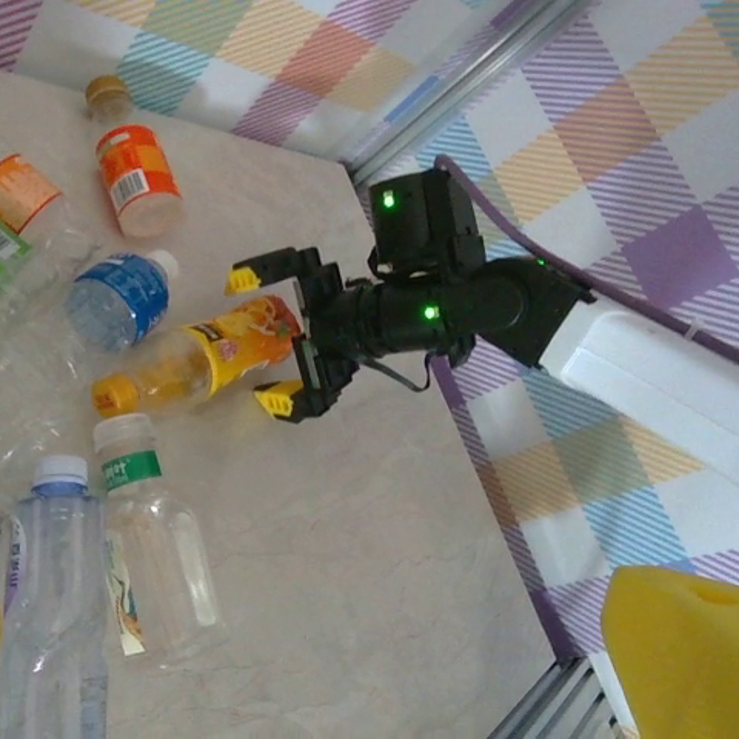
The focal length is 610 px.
my fingertips and the yellow-labelled orange bottle seen at 205,357, less than 20 cm apart? Reply YES or NO.
NO
